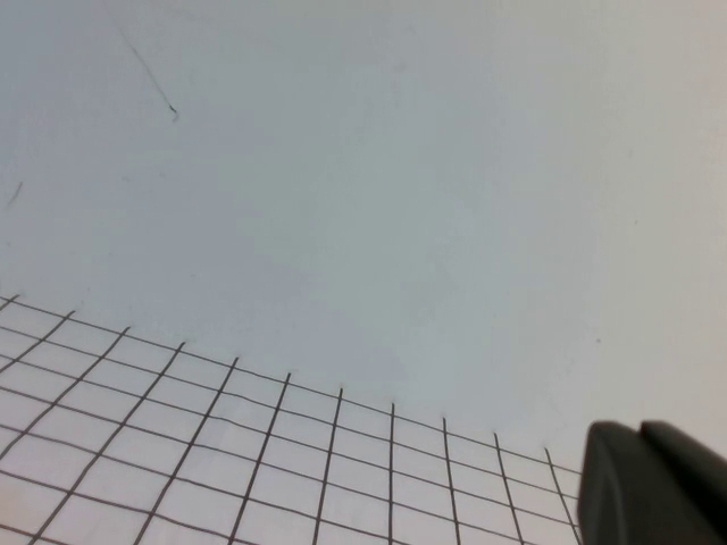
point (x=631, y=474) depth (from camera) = 3.7 inches.
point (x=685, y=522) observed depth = 3.2 inches.
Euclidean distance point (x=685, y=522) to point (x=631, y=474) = 0.5 inches.
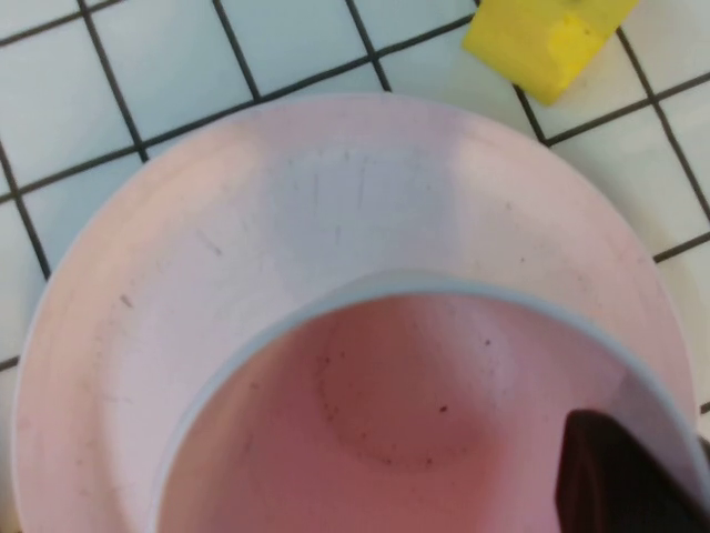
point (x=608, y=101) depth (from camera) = 8.7 inches.
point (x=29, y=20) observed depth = 8.5 inches.
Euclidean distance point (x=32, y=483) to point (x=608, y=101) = 8.3 inches.
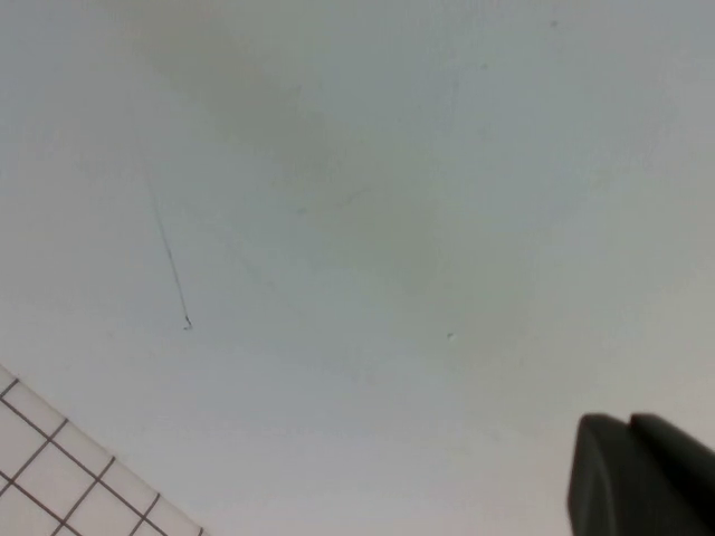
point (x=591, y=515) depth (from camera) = 4.1 inches.
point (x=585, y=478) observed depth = 4.3 inches.
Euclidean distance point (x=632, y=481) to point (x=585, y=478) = 0.8 inches.
